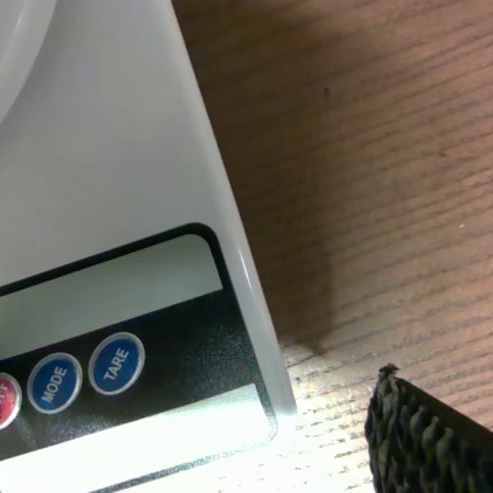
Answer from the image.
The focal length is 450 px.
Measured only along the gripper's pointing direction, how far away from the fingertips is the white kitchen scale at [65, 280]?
0.007 m
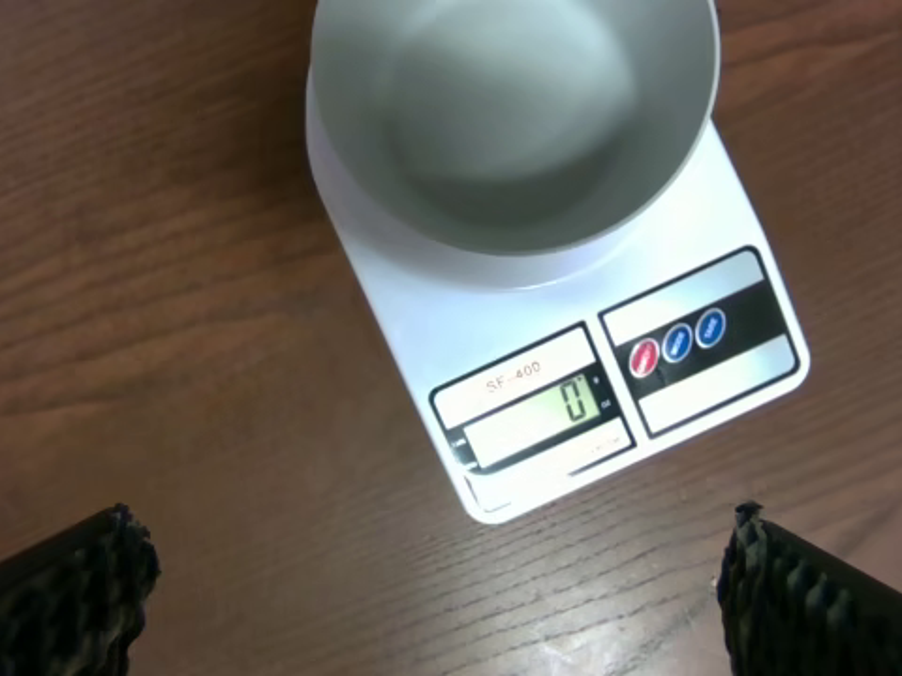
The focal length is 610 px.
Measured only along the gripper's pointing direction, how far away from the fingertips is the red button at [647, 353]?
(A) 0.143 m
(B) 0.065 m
A
